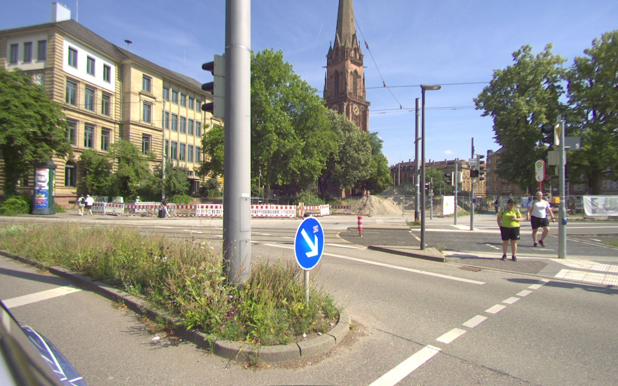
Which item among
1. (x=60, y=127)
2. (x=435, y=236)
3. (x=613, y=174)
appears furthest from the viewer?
(x=613, y=174)

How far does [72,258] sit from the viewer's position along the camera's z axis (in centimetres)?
648

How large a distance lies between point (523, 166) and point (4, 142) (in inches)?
2113

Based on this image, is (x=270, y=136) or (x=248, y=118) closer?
(x=248, y=118)

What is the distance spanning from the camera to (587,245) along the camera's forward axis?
1117 cm

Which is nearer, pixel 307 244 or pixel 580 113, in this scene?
pixel 307 244

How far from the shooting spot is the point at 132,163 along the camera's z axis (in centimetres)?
3687

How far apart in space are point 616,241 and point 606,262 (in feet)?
19.3

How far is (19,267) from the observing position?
688 cm

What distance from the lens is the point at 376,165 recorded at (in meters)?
70.9

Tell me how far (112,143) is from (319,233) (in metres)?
39.1

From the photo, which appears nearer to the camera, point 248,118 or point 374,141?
point 248,118

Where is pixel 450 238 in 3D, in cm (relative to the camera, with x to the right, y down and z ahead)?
(593, 184, 1305)

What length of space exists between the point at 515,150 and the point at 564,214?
3925 cm

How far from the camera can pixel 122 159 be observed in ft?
123

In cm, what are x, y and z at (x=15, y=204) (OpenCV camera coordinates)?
(-2523, 106, 2809)

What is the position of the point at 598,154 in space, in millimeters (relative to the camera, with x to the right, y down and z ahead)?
(34023, -4206, 37114)

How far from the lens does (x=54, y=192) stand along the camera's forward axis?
28.9 meters

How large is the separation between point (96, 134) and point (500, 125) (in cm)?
5129

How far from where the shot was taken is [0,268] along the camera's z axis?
22.4 ft

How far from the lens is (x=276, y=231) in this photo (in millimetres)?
15332

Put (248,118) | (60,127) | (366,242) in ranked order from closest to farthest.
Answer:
(248,118) < (366,242) < (60,127)

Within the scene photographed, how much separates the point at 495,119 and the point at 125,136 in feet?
163
